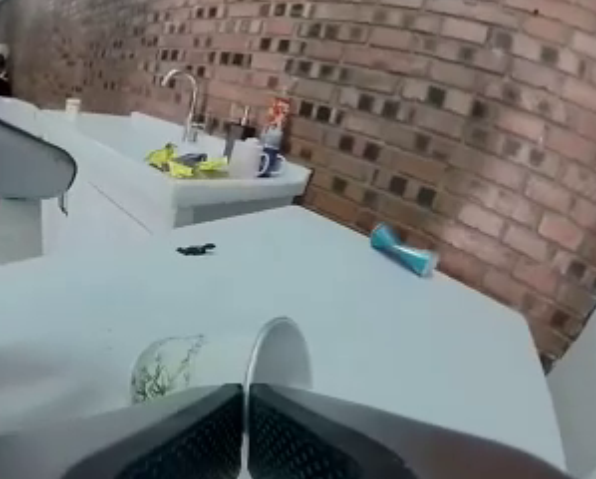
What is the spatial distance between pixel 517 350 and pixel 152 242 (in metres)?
0.587

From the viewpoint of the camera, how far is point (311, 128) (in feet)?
2.840

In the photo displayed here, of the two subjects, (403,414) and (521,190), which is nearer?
(403,414)

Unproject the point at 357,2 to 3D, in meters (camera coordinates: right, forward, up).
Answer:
(0.186, 0.719, 0.649)

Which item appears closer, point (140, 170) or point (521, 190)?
point (140, 170)

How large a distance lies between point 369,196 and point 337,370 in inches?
24.13

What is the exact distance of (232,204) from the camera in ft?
2.166

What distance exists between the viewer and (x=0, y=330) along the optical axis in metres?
0.165

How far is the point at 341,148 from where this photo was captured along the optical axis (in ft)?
2.739

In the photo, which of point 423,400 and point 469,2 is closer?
point 423,400

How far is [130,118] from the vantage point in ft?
3.978

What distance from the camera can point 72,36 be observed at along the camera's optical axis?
158.3 cm

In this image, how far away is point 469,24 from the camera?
605 millimetres

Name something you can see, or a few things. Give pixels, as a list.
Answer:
- cup (220, 364)

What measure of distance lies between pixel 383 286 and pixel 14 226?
2117 millimetres

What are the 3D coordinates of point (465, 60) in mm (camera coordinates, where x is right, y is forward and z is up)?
(411, 633, 419)

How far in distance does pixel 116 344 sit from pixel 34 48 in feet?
12.427

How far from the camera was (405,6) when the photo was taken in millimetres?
665
